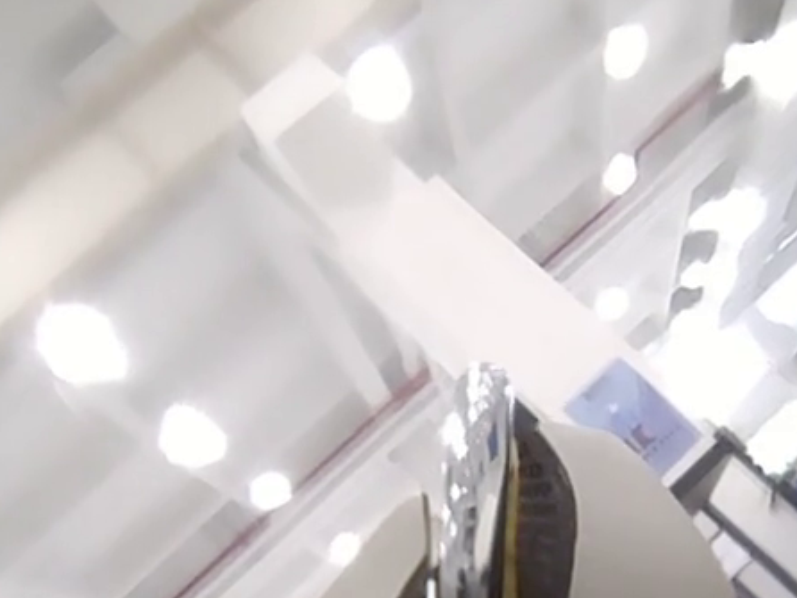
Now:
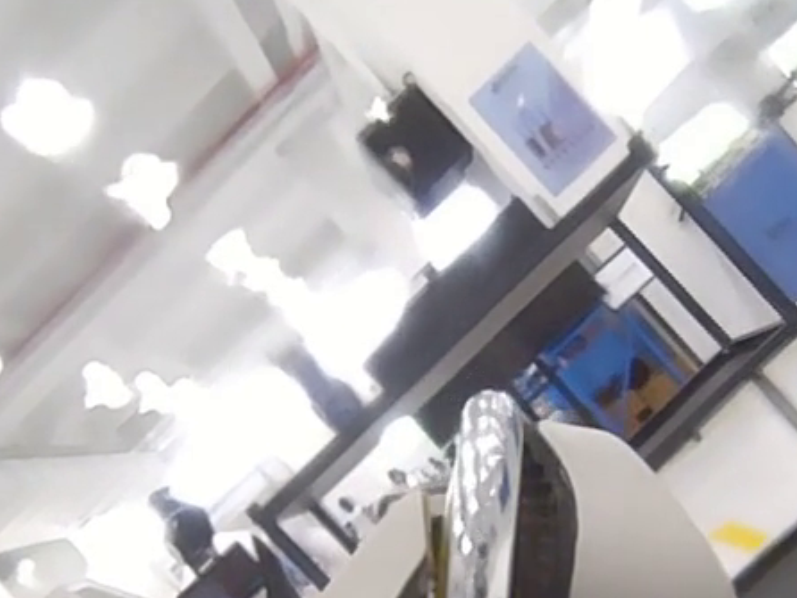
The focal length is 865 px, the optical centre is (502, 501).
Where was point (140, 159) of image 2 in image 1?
[264, 472]
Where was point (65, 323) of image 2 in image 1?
out of view
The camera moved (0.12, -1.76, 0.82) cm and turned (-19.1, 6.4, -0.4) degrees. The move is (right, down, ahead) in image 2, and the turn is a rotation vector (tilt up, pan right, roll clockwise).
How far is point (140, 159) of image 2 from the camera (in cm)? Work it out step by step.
Match in image 1: (264, 472)
Lens distortion: small
Corrected for the turn = (264, 472) rotated by (19.1, -6.4, 0.4) degrees = (135, 158)
Shift in x = 135 - 140 = -5 px, too small to triangulate
Depth by eye ~ 492.4 cm
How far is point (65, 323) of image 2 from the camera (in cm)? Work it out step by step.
Match in image 1: out of view, so can't triangulate
Depth by eye ~ 548.0 cm
